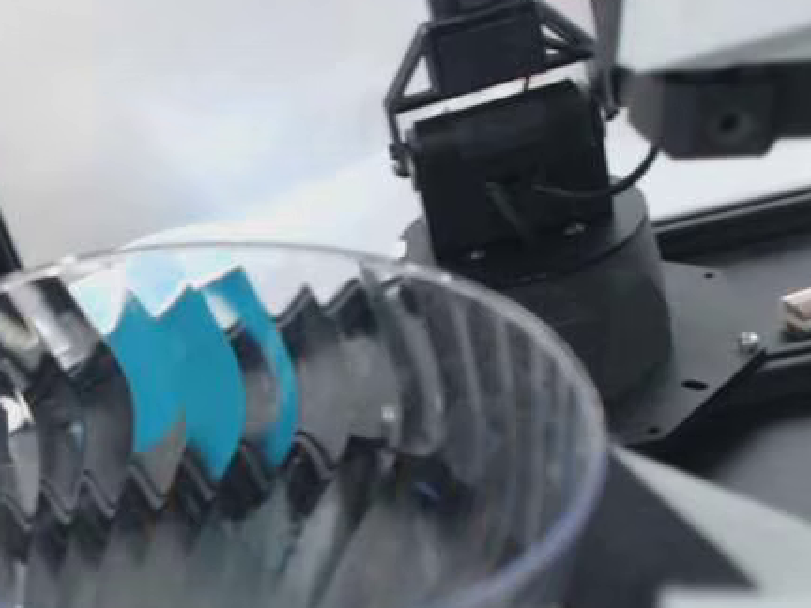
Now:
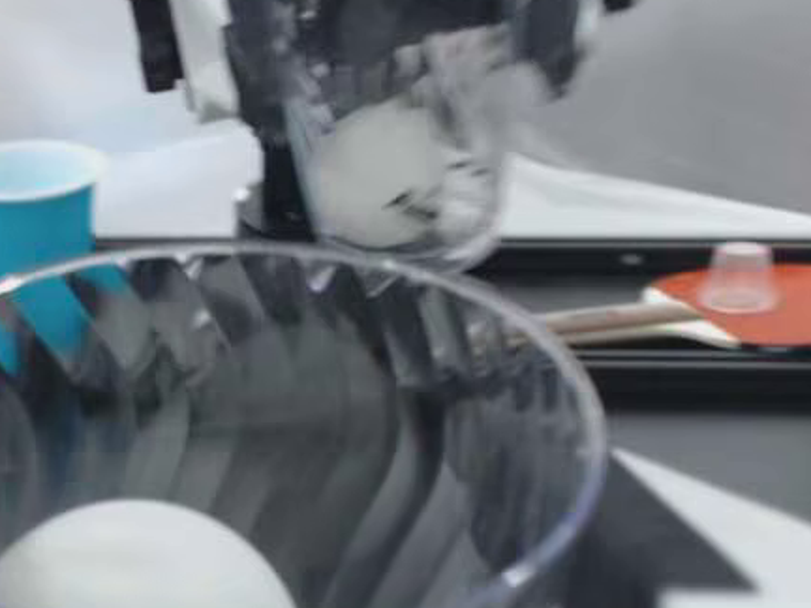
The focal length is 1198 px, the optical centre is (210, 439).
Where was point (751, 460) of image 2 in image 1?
out of view
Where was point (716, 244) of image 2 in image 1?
out of view
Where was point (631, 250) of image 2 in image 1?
out of view
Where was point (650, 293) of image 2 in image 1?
out of view
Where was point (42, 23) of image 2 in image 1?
[155, 96]
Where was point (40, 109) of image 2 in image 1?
[172, 186]
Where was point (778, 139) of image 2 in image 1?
out of view
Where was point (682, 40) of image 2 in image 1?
out of view
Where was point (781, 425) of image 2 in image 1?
out of view
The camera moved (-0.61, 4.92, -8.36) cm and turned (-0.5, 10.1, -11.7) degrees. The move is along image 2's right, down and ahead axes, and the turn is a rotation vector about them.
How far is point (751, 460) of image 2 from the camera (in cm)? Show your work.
In image 1: out of view, so can't triangulate
Depth: about 60.8 cm
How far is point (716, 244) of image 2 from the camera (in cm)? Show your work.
In image 1: out of view, so can't triangulate
Depth: about 77.8 cm
